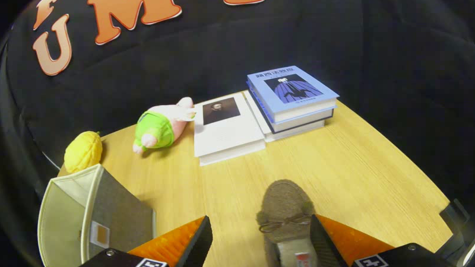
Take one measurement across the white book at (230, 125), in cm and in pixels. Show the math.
Actual span ≈ 15.7 cm
Edge pixels: (195, 136), (255, 119)
Span in the image = sqrt((255 - 195)^2 + (136 - 119)^2) = 62 px
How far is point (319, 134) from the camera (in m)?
0.45
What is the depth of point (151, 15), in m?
0.46
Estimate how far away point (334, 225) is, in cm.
11.6
